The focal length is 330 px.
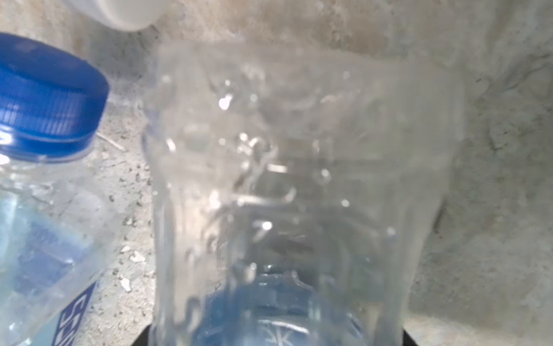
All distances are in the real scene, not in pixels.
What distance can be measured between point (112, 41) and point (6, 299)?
7.6 centimetres

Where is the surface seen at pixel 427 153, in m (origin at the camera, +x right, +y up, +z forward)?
(0.047, 0.006, 0.105)

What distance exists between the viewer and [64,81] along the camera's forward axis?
0.078 metres

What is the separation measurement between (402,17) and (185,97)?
0.071m

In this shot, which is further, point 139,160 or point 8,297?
point 139,160

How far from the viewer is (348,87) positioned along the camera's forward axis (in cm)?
10.2

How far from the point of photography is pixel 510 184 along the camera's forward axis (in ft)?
0.343

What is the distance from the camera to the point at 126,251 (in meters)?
0.129

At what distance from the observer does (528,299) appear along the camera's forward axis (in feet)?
0.373

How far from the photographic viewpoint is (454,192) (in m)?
0.107

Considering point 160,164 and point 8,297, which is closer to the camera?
point 8,297

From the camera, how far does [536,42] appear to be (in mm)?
93

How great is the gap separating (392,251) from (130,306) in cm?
10.2

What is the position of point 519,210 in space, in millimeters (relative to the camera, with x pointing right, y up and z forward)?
(75, -11, 106)

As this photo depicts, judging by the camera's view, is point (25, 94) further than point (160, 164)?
No

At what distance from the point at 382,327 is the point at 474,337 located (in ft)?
0.169

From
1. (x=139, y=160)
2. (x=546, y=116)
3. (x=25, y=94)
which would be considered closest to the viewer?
(x=25, y=94)

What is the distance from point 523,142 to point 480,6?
0.130ft

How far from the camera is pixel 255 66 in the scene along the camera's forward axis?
104 millimetres

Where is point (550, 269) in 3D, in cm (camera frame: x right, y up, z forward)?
(8.7, -2.8, 11.0)

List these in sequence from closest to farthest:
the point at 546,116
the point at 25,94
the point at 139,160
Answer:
the point at 25,94, the point at 546,116, the point at 139,160

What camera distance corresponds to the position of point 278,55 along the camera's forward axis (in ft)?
0.336

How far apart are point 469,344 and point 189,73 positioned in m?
0.128
